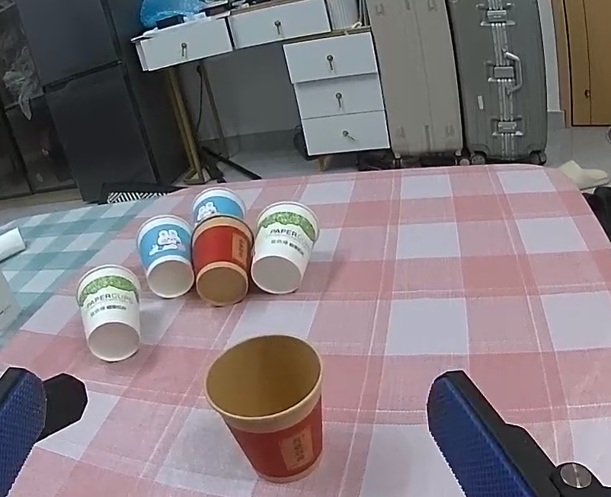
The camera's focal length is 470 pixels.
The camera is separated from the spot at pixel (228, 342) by 44.5 centimeters.
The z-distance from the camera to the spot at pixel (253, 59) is 231.3 centimeters.
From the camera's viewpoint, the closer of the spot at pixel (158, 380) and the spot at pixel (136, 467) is the spot at pixel (136, 467).
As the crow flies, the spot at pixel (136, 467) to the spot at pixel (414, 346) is 25.4 centimeters.
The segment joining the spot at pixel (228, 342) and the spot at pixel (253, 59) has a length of 216.7 centimeters.
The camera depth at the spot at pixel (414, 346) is 40.2 centimeters.
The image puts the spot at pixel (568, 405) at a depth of 31.2 centimeters.
